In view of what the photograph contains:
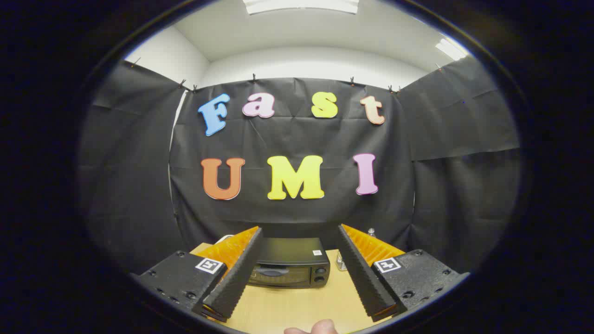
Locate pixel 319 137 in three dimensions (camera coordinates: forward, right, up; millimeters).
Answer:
(1031, 131, 289)

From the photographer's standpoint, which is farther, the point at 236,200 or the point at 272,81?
the point at 272,81

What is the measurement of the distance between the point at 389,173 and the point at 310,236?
2.516 ft

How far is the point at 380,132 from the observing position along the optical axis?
41.73 inches

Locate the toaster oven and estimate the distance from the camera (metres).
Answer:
(290, 264), 0.410 metres

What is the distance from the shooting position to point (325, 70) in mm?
1139

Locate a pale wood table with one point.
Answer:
(287, 306)

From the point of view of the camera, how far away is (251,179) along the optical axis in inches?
36.39

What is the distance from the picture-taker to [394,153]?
101.9cm

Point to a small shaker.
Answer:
(342, 263)

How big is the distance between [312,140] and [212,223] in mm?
932

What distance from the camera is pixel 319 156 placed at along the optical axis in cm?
101.1

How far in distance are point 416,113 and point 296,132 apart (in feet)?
3.398

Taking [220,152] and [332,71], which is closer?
[220,152]

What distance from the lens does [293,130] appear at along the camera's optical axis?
1018 mm

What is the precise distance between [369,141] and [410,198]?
60.8 centimetres

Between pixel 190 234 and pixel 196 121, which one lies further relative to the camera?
pixel 196 121

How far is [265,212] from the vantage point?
890mm

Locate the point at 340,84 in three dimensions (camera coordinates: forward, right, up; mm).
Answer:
(1134, 363, 927)

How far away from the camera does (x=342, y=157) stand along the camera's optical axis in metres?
1.023
